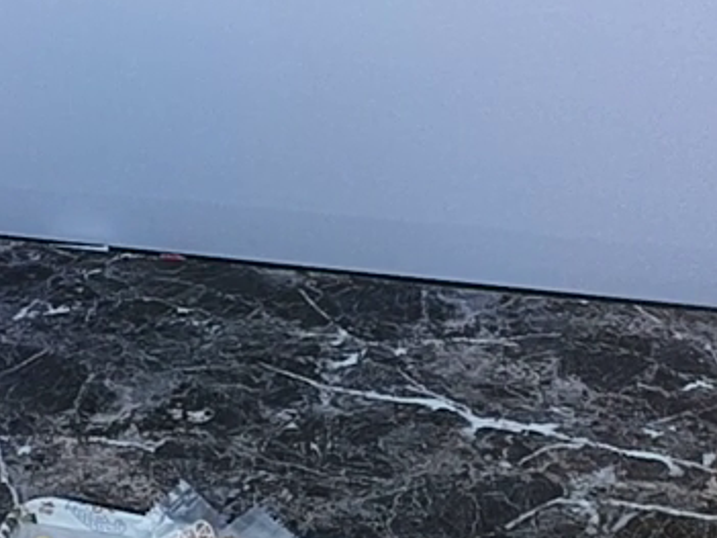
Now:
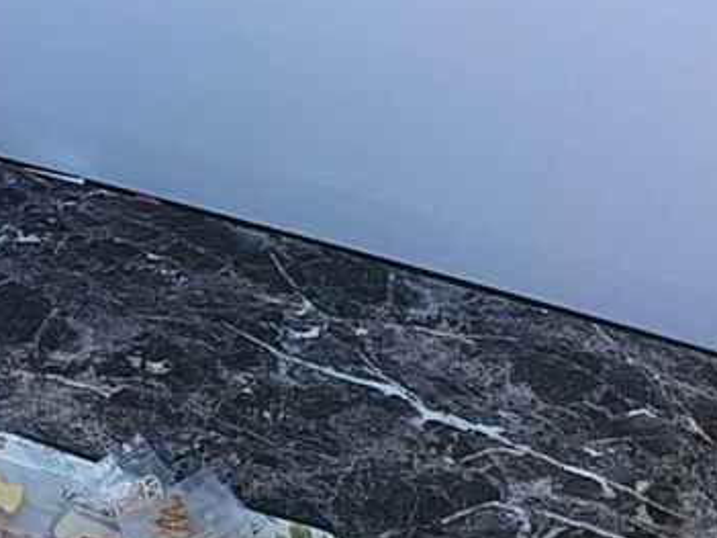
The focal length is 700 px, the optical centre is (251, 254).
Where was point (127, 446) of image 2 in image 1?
[173, 495]
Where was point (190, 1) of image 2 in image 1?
[181, 53]
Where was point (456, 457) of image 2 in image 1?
[513, 460]
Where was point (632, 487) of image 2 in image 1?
[699, 461]
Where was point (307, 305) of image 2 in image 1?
[342, 334]
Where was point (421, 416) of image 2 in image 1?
[472, 425]
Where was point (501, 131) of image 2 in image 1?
[508, 129]
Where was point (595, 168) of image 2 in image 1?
[608, 148]
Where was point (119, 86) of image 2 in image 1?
[127, 150]
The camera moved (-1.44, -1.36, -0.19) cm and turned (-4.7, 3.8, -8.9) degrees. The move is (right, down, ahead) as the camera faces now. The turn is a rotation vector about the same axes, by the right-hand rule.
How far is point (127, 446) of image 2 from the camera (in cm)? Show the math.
Match in image 1: (173, 495)
Lens distortion: too large to triangulate
Depth by eye ≈ 33.4 cm
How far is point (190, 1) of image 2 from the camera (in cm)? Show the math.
Match in image 1: (181, 53)
Lens distortion: too large to triangulate
Depth by eye ≈ 50.1 cm
